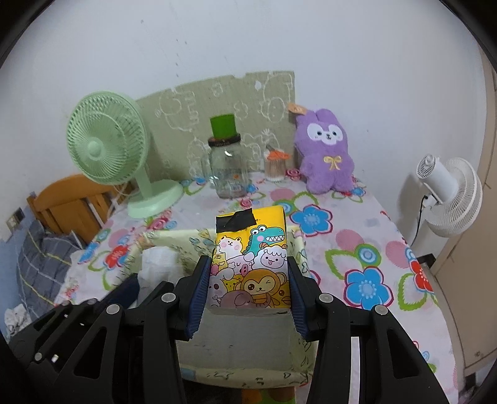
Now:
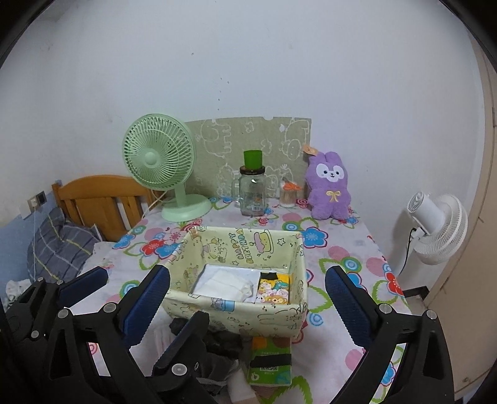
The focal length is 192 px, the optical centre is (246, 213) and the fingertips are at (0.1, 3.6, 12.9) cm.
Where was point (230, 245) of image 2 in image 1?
[195, 254]
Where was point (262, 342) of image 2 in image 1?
[255, 397]
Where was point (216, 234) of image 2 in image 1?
[174, 241]
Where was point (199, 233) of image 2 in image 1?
[152, 242]
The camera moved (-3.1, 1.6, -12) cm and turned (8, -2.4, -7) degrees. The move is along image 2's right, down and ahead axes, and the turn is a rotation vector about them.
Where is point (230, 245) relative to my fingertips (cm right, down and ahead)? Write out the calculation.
Same point in image 1: (195, 254)
Lens distortion: small
Without the rotation = (195, 254) rotated by (-8, 2.4, 7) degrees = (195, 276)
Parallax in x = 195 − 230 = -35 px
Pixels from centre = 195 − 246 = -51 px
Depth = (focal length × move right − pixels from centre × move ahead) ÷ parallax = (192 × (-3.1) − (-51) × (-12)) ÷ (-35) = (-595.2 − 612) ÷ (-35) = -1207.2 ÷ (-35) = 34.5 cm
Right of the camera ≈ -3.0 cm
Down from the camera ≈ 5.9 cm
From the fingertips = (right, down, depth) − fingertips = (-3.0, 5.9, 34.5) − (0.1, 3.6, 12.9) = (-3.1, 2.3, 21.6) cm
Would closing now pinch that exact spot? no
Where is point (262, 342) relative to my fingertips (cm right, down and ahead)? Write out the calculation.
Same point in image 1: (255, 397)
Lens distortion: too large to triangulate
Depth by eye ≈ 21.5 cm
Right of the camera ≈ 2.1 cm
Down from the camera ≈ 17.3 cm
From the fingertips = (right, down, depth) − fingertips = (2.1, 17.3, 21.5) − (0.1, 3.6, 12.9) = (2.0, 13.7, 8.6) cm
Would closing now pinch that exact spot? no
